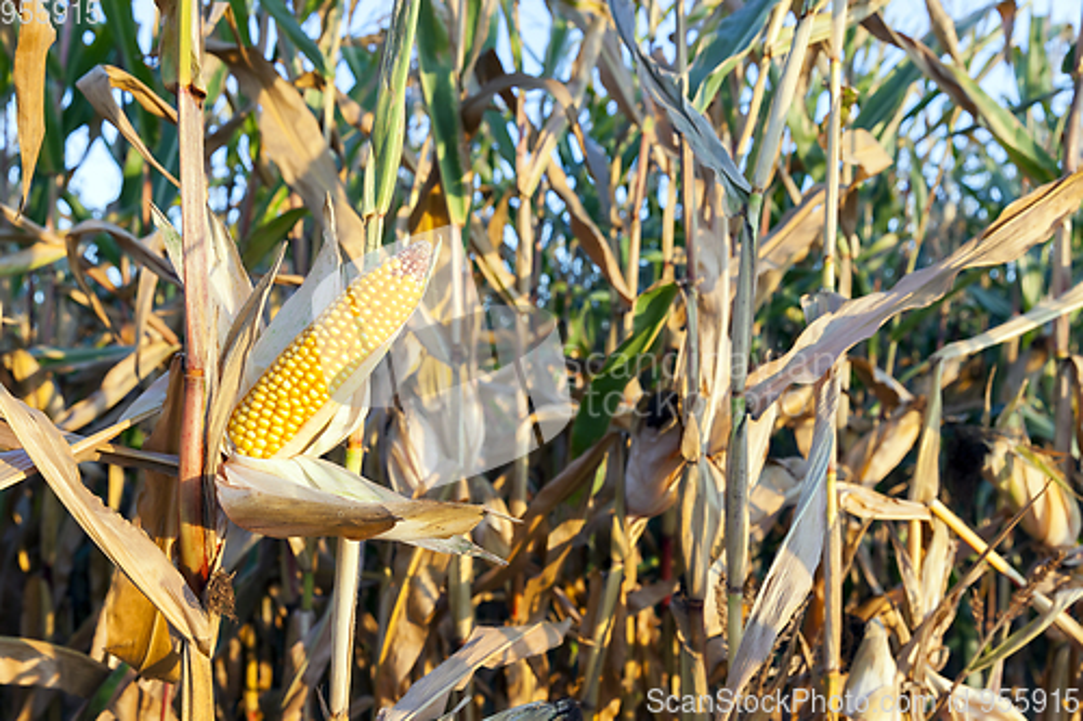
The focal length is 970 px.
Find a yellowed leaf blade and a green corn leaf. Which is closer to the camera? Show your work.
Yellowed leaf blade: at (791, 555), depth ~ 74.0 cm
Green corn leaf: at (620, 369), depth ~ 108.5 cm
Compare the depths: 74.0 < 108.5
Closer: yellowed leaf blade
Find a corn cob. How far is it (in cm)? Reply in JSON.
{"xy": [328, 354], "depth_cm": 64.5}
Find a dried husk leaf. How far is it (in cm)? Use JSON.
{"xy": [336, 505], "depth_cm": 55.3}
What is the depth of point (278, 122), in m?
0.978
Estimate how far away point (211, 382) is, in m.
0.597
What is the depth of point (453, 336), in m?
1.042
